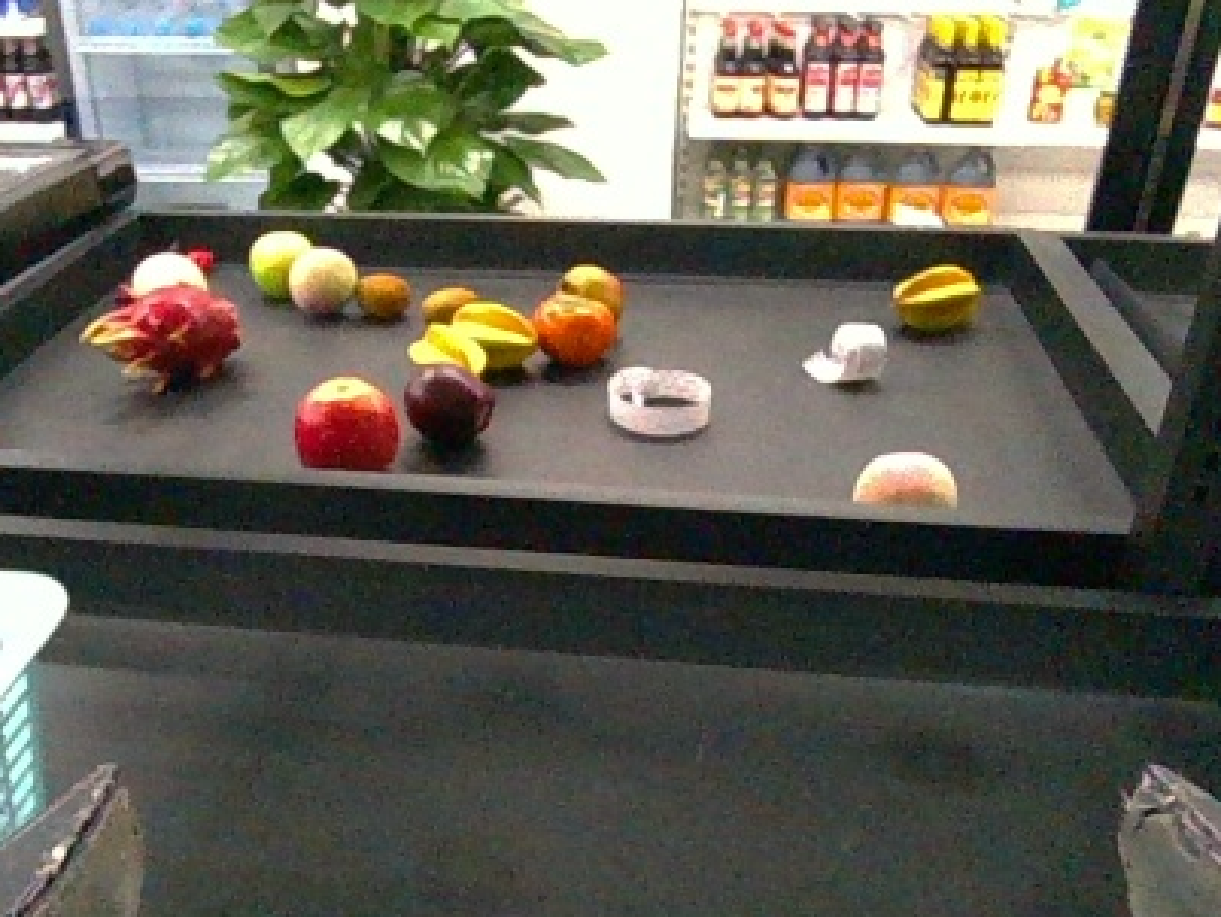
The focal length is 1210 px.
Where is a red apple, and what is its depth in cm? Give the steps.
Pixel: (350, 420)
Opposite edges: (296, 423), (399, 423)
Size in the image = 399 - 296 = 103 px
Actual size ~ 9.2 cm
Depth = focal length * actual size / size in the image = 1210 * 9.2 / 103 = 108.1 cm
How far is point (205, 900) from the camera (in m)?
0.665
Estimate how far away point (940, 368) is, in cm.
126.1
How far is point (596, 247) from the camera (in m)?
1.531
